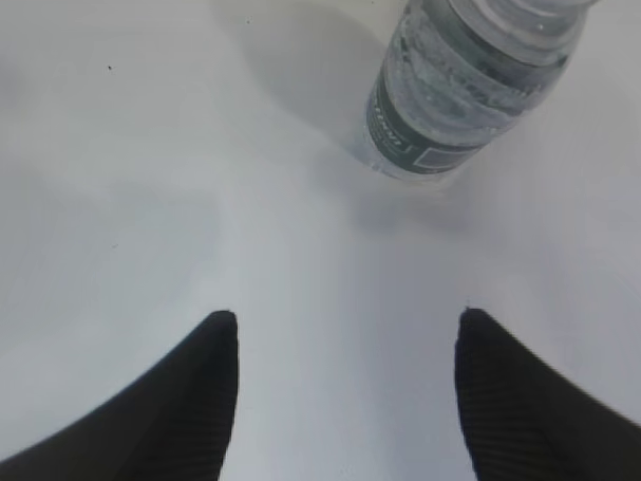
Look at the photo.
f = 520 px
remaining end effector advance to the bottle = 5.3 cm
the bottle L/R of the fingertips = Right
